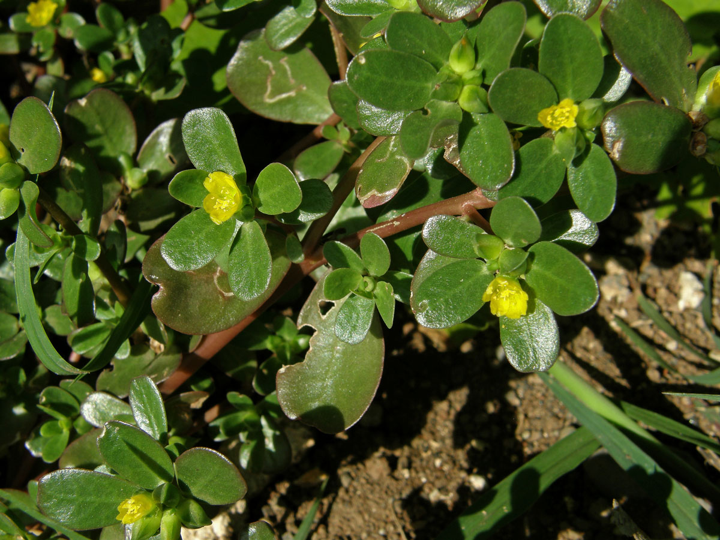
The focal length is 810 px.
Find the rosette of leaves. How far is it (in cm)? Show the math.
Pixel: (228, 233)
Edges: (204, 332), (228, 119)
Size in the image = sqrt((228 - 204)^2 + (332 - 119)^2) = 214 px
Real size ≈ 2.9 cm
Depth = focal length * real size / size in the image = 810 * 2.9 / 214 = 11.0 cm
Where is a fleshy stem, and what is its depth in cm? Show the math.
Pixel: (306, 269)
Edges: (159, 386), (479, 191)
Size in the image = sqrt((479 - 159)^2 + (386 - 191)^2) = 375 px
Real size ≈ 5.9 cm
Depth = focal length * real size / size in the image = 810 * 5.9 / 375 = 12.7 cm
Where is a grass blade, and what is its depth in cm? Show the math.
Pixel: (32, 314)
Edges: (18, 227), (54, 372)
Size in the image = sqrt((54 - 18)^2 + (372 - 227)^2) = 149 px
Real size ≈ 2.2 cm
Depth = focal length * real size / size in the image = 810 * 2.2 / 149 = 12.0 cm
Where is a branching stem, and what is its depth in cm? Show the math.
Pixel: (99, 260)
Edges: (40, 188), (129, 299)
Size in the image = sqrt((129 - 40)^2 + (299 - 188)^2) = 142 px
Real size ≈ 2.2 cm
Depth = focal length * real size / size in the image = 810 * 2.2 / 142 = 12.5 cm
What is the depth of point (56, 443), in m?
0.133
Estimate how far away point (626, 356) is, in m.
0.158
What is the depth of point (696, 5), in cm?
14.8
